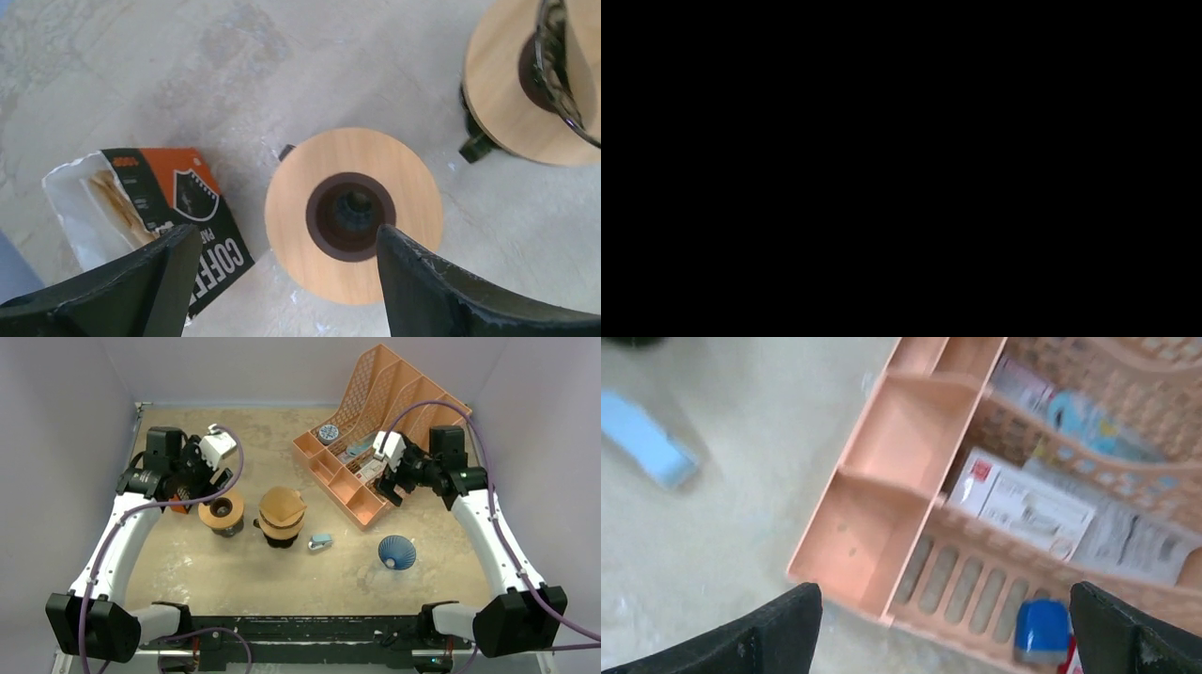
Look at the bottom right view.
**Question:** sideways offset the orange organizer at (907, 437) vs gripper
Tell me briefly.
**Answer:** About 2.9 centimetres left, I think.

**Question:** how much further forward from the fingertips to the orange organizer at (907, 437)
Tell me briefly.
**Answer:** Close to 19.0 centimetres.

